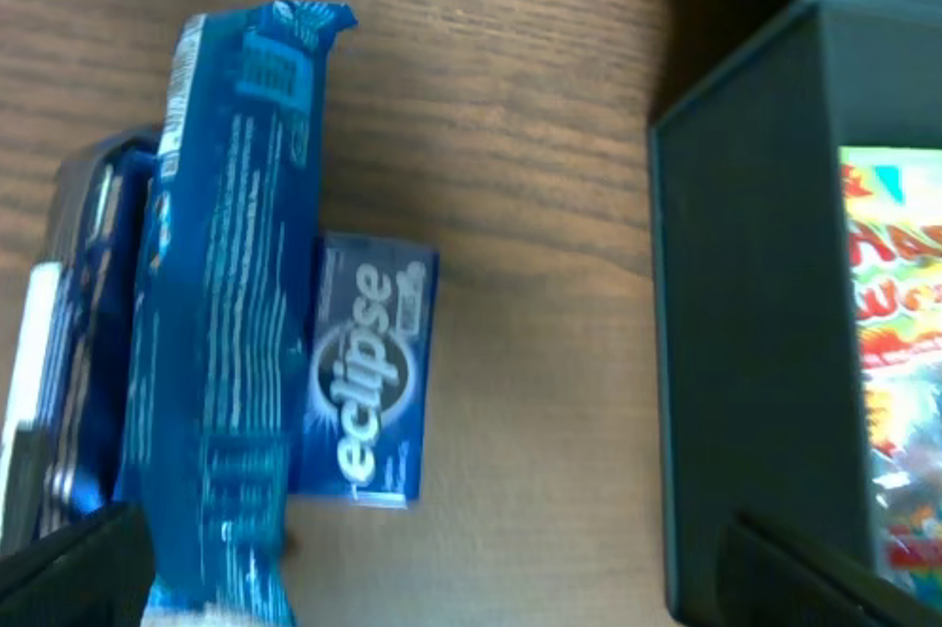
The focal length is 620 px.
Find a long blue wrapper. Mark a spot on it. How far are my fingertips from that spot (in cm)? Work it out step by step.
Where the fingertips would meet: at (422, 538), depth ≈ 9.5 cm
Long blue wrapper: at (220, 357), depth ≈ 15.7 cm
Forward = object depth - fingertip depth = 15.7 - 9.5 = 6.2 cm
Right of the fingertips ≈ -5.2 cm
Down from the fingertips ≈ -2.4 cm
Distance = √(forward² + right² + down²) = √(6.2² + (-5.2)² + (-2.4)²) = 8.4 cm
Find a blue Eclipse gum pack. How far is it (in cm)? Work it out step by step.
Position in the image: (376, 273)
Opposite edges: (354, 503), (381, 239)
Apparent size = √((381 - 354)² + (503 - 239)²) = 265 px
True size ≈ 7.8 cm
Depth = focal length × true size / apparent size = 620 × 7.8 / 265 = 18.2 cm
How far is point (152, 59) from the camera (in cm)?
20.7
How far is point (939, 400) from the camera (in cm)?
22.2
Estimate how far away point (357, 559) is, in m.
0.19
